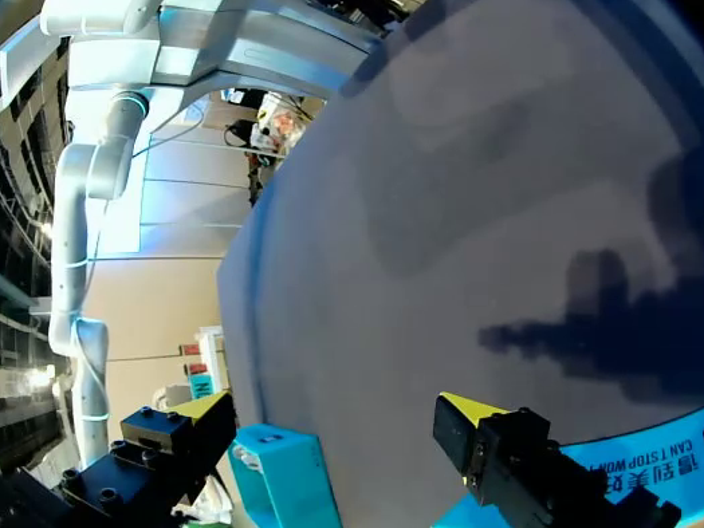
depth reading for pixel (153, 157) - 212 cm
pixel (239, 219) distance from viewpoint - 260 cm
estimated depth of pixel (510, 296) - 26 cm
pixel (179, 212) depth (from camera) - 221 cm
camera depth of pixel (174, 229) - 209 cm
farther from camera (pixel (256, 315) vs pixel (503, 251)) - Pixel (256, 315)
